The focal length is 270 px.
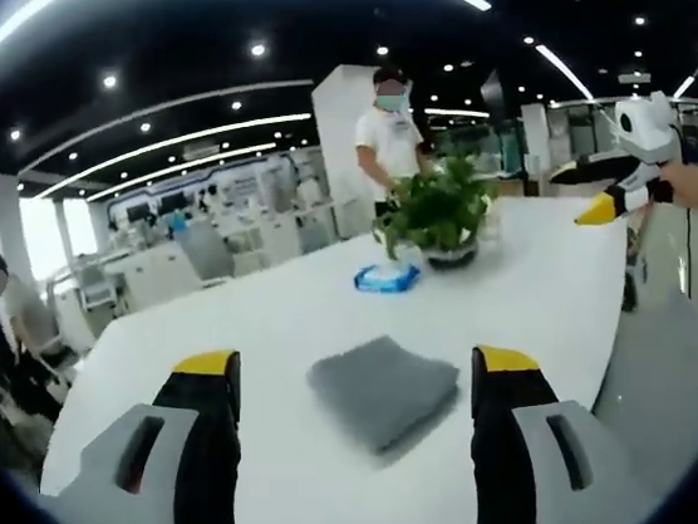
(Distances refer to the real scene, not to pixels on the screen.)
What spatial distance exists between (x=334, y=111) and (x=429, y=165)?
2500mm

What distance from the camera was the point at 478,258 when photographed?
785 millimetres

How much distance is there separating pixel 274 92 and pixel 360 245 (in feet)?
13.12

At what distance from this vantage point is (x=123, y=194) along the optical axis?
3.94 meters

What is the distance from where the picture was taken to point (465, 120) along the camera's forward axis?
484.3 centimetres

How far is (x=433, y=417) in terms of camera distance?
12.29 inches

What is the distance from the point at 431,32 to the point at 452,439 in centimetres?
453.8

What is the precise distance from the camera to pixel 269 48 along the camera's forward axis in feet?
8.05

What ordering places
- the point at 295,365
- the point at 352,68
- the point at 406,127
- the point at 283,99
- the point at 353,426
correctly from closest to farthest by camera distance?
the point at 353,426 < the point at 295,365 < the point at 406,127 < the point at 352,68 < the point at 283,99

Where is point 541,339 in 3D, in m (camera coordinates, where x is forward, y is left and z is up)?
(0.374, -0.344, -0.149)

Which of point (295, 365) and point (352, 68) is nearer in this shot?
point (295, 365)

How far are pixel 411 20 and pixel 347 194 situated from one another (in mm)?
2746

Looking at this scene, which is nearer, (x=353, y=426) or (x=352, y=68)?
(x=353, y=426)

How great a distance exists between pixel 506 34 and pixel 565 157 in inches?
116.21

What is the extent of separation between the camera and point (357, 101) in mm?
3298

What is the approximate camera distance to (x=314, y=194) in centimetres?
349.0

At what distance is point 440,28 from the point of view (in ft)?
8.65

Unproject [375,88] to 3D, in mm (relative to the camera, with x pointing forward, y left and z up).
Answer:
(1587, -191, 1213)

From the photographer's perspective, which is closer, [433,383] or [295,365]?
[433,383]

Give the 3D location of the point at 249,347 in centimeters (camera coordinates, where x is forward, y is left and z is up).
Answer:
(57.2, 23.2, -20.3)

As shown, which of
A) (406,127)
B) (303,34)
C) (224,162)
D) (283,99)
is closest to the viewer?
(406,127)

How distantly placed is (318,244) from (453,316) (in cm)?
343.7

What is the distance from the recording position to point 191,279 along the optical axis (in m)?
2.29
